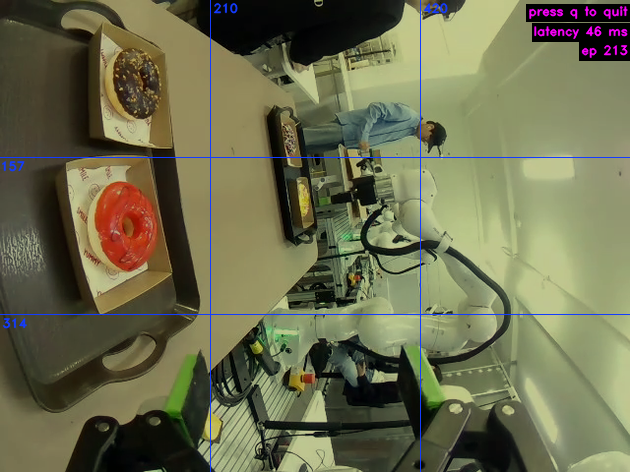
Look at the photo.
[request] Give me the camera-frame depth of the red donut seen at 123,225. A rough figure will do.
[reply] 1 foot
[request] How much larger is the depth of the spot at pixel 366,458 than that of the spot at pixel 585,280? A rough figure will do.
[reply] 3 feet
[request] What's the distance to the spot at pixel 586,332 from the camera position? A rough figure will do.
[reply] 7 feet
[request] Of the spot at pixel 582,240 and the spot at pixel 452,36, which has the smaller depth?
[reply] The spot at pixel 582,240
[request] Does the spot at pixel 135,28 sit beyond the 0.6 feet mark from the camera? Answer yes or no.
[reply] Yes
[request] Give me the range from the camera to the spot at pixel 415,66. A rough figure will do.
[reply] 13 feet
